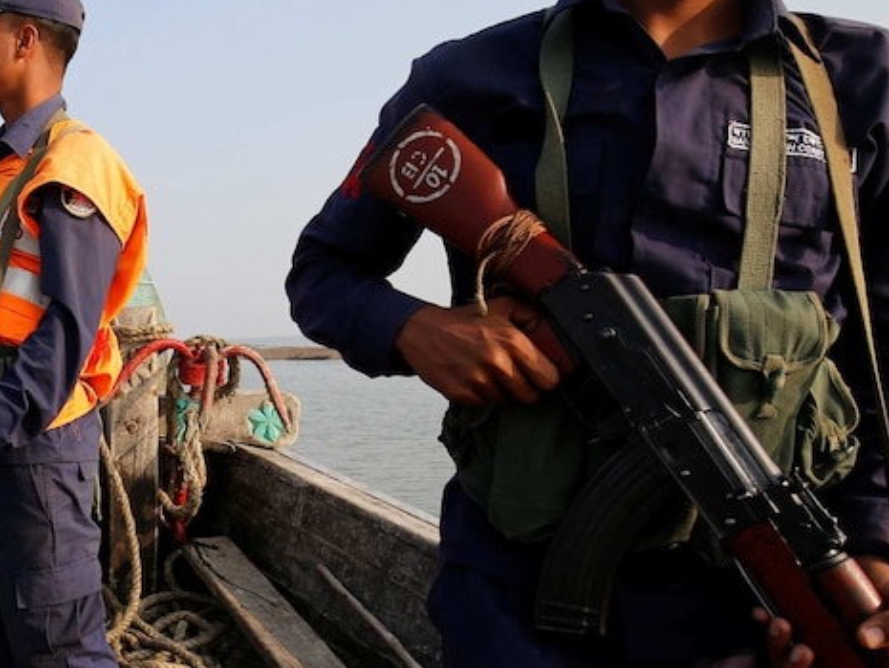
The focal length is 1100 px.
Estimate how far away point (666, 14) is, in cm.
111.3
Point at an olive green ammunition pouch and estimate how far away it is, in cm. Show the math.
Location: (737, 358)
Edge pixels: (461, 481), (832, 366)
Size in the image = √((832 - 461)² + (481 - 366)²) = 388 px
Real size ≈ 37.2 cm
Depth = focal length × real size / size in the image = 1100 × 37.2 / 388 = 105.5 cm
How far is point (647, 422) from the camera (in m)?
1.034
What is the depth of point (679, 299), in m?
1.053
